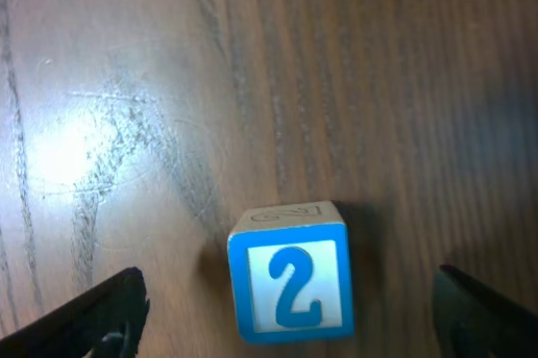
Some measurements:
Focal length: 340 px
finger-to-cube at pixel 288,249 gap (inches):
0.8
